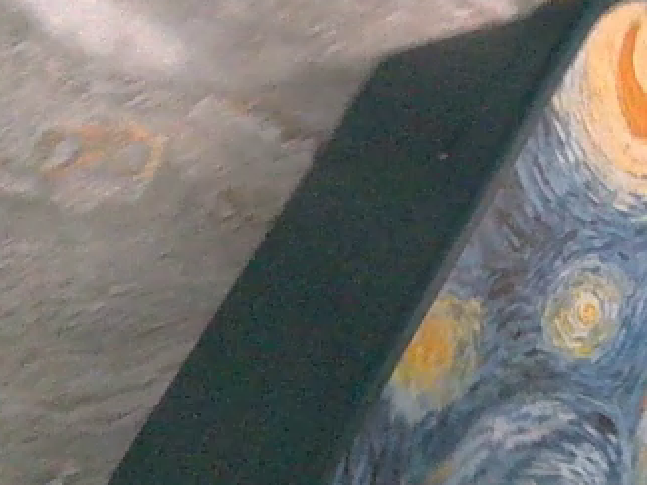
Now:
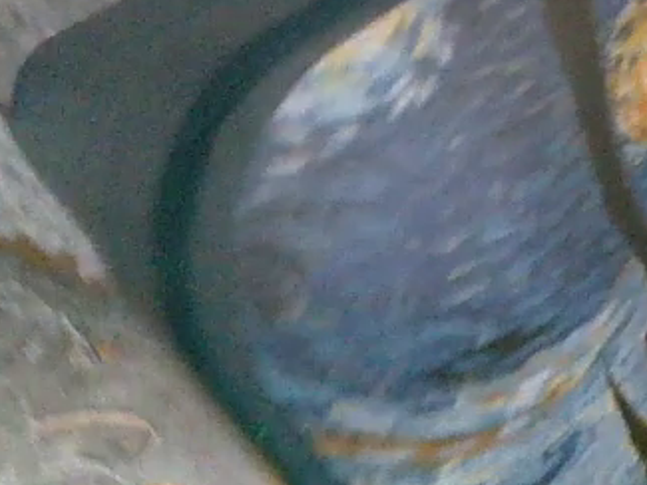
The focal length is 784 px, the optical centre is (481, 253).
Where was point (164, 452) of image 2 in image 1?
out of view
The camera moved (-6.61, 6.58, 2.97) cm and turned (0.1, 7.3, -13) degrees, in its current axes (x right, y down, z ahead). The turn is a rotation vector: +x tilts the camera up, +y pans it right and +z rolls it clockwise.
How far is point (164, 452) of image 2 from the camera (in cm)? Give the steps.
In image 1: out of view, so can't triangulate
Depth: about 12.2 cm
